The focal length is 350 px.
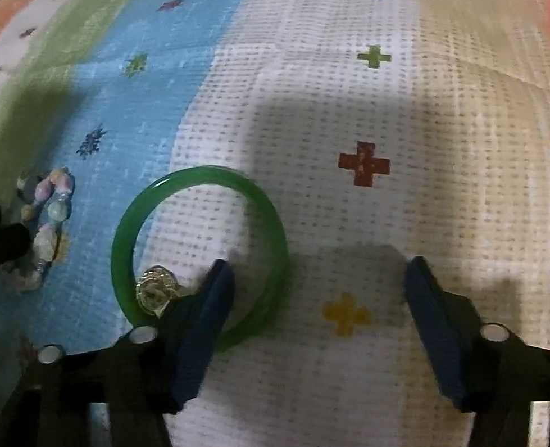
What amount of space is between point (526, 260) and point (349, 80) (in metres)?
0.107

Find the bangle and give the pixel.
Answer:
(130, 233)

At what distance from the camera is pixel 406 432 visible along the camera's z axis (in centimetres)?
9.3

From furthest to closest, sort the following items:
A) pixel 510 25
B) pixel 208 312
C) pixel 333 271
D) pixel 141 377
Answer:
pixel 510 25, pixel 333 271, pixel 208 312, pixel 141 377

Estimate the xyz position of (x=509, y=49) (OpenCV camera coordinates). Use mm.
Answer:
(124, -91, 135)

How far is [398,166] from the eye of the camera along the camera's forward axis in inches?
4.90

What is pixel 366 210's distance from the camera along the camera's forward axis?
0.122 metres

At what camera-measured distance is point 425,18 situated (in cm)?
15.1

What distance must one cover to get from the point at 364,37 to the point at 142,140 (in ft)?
0.399

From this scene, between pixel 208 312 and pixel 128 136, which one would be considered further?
pixel 128 136

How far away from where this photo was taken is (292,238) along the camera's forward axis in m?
0.123

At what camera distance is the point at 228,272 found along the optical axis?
0.380ft

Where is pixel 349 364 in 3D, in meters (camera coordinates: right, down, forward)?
(0.023, 0.047, 0.105)

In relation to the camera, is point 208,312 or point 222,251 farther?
point 222,251

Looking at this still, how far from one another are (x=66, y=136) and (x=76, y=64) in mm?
68

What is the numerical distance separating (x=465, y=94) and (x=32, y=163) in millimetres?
238

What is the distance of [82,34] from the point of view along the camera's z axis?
21.2 centimetres

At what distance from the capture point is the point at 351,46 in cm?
15.0
